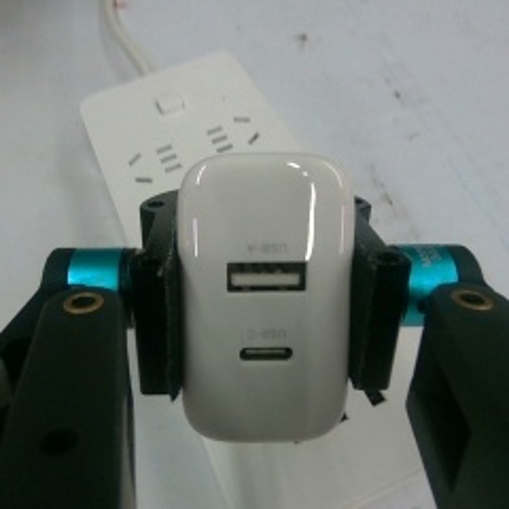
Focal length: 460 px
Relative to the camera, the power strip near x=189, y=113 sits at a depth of 224 millimetres.
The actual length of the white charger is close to 58 millimetres.
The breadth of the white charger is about 33 millimetres.
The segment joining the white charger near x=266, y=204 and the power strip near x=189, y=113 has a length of 147 millimetres.
